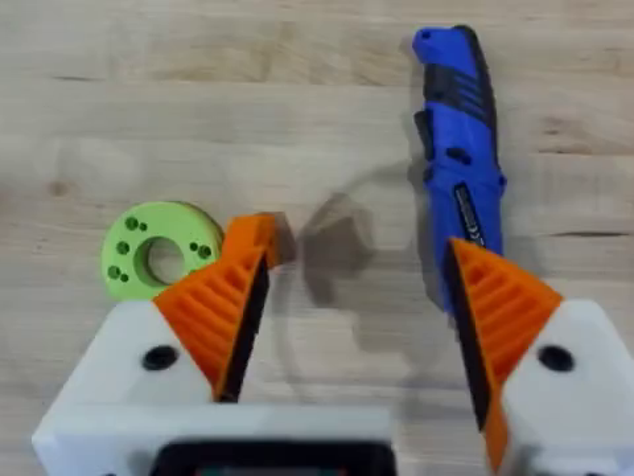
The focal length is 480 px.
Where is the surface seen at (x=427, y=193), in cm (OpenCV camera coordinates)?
(8.2, -3.3, 35.5)

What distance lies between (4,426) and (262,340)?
0.722 ft

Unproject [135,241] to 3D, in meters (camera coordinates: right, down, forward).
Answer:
(-0.132, 0.002, 0.359)

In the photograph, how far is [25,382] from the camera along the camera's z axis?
1.300ft

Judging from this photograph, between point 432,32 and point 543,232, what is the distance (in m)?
0.164

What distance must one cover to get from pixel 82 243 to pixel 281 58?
20.9 cm

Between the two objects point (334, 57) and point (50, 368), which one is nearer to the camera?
point (334, 57)

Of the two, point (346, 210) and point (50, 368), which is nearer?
point (346, 210)

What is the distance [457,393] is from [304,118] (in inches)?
9.35

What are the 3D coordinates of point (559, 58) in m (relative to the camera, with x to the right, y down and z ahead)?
(0.177, -0.131, 0.341)

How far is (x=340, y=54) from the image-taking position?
1.170ft

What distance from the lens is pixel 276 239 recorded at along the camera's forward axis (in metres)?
0.368

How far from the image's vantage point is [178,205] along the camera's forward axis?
1.167ft

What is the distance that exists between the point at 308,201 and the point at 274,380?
5.50 inches

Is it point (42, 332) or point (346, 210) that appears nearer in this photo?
point (346, 210)

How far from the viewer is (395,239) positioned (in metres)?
0.360

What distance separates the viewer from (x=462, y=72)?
0.314 meters

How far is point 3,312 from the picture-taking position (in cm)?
39.5

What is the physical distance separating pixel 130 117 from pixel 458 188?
0.824ft

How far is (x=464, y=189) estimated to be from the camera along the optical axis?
311 millimetres

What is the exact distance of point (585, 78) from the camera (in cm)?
33.9
